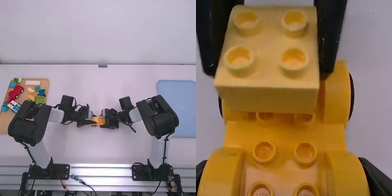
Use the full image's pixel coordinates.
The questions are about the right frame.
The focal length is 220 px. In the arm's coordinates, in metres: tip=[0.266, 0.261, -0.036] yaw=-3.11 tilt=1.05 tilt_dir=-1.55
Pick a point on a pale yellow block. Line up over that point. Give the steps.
Pale yellow block: pixel (267, 70)
Spot straight below the gripper: (284, 172)
Gap right in the picture ~ -0.006 m
Gap up in the picture ~ 0.019 m
Picture right, in the arm's axes = (cos(yaw), sin(yaw)) = (cos(-3.11), sin(-3.11)) = (-1.000, -0.032)
Picture up, in the arm's axes = (-sin(yaw), cos(yaw)) = (0.032, -1.000)
Move = gap right * picture right + gap up * picture up = -0.006 * (-1.000, -0.032) + 0.019 * (0.032, -1.000) = (0.007, -0.019) m
Target = tip + move = (0.266, 0.261) + (0.007, -0.019) = (0.273, 0.242) m
Distance to move = sqrt(0.007**2 + (-0.019)**2) = 0.02025 m
Already lined up (within 0.02 m)? 0.02025 >= 0.02, so no
